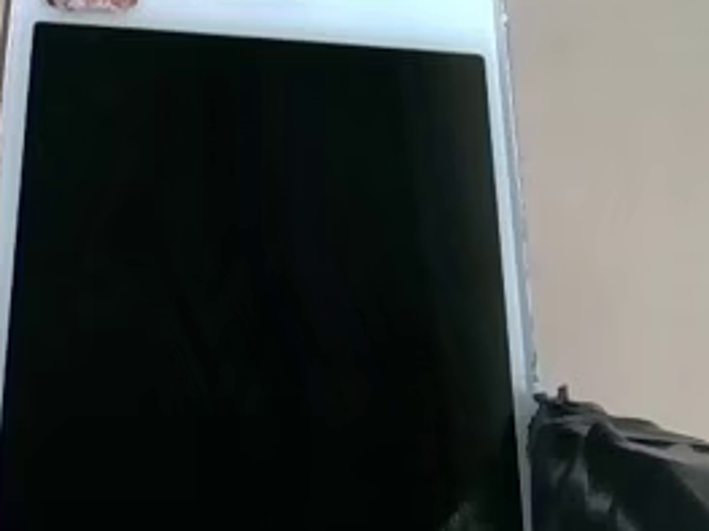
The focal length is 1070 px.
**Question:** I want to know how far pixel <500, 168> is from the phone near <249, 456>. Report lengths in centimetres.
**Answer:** 4.4 centimetres.

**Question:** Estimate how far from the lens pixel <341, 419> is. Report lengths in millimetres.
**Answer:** 102 millimetres.

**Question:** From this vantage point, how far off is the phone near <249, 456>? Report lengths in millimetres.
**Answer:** 98 millimetres.

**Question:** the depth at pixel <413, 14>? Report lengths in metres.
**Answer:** 0.128 metres.

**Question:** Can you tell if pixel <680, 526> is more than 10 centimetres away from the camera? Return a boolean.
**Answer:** False

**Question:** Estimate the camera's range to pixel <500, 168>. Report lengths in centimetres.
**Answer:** 12.1 centimetres.

